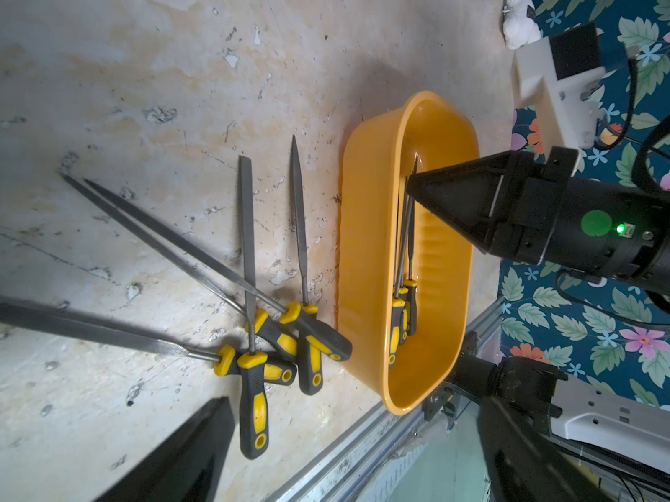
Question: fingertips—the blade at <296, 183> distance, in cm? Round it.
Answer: Approx. 15 cm

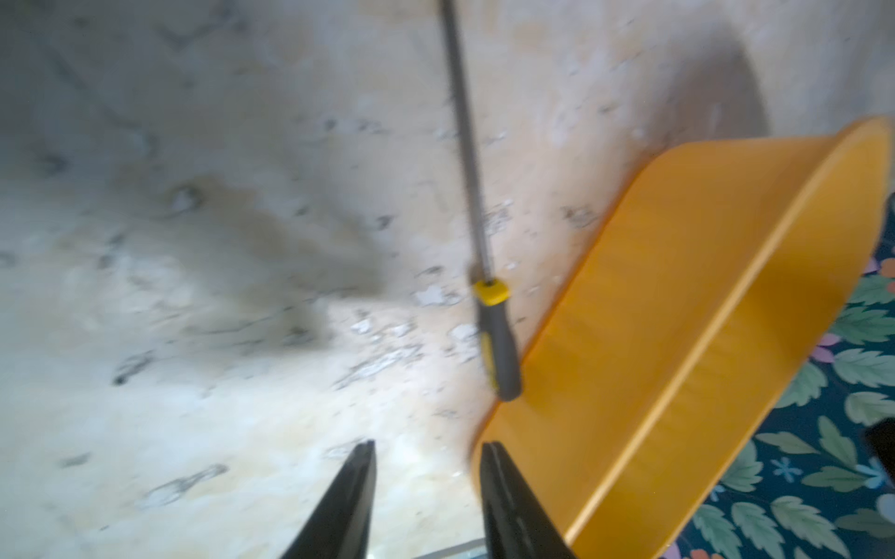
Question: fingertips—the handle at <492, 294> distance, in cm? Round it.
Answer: Approx. 7 cm

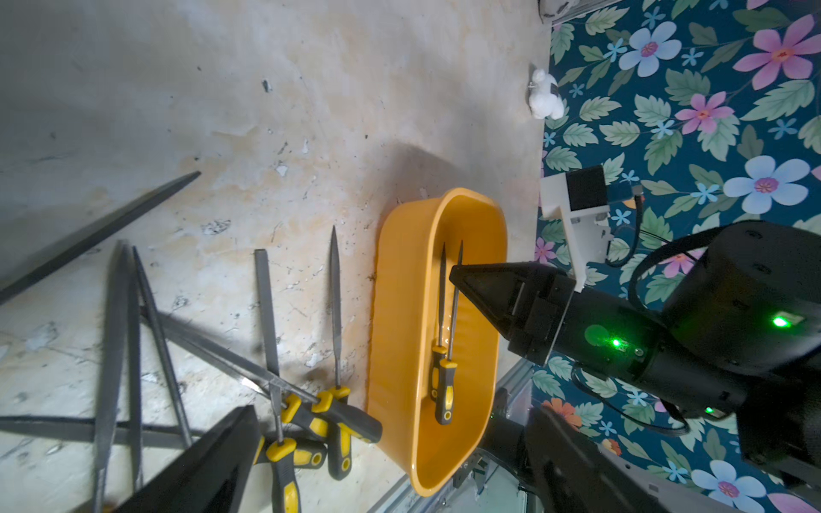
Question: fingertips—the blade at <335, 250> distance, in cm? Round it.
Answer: Approx. 15 cm

